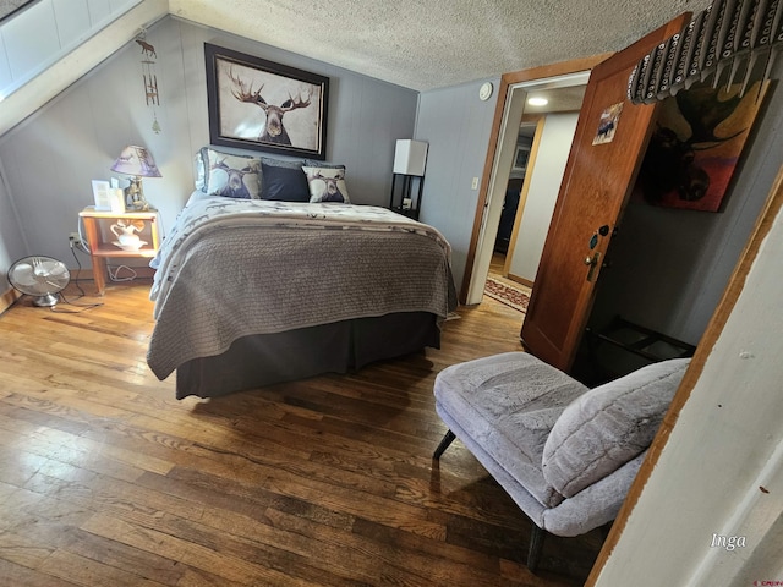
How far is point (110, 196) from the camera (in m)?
2.51
